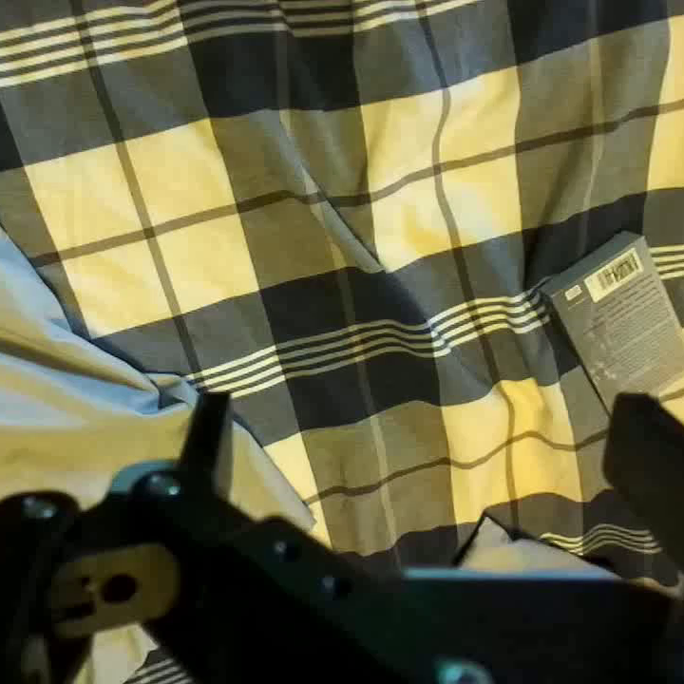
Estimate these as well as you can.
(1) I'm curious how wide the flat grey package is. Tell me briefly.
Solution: That'd be about 10.7 cm.
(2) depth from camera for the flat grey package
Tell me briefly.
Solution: Somewhere near 70.6 cm.
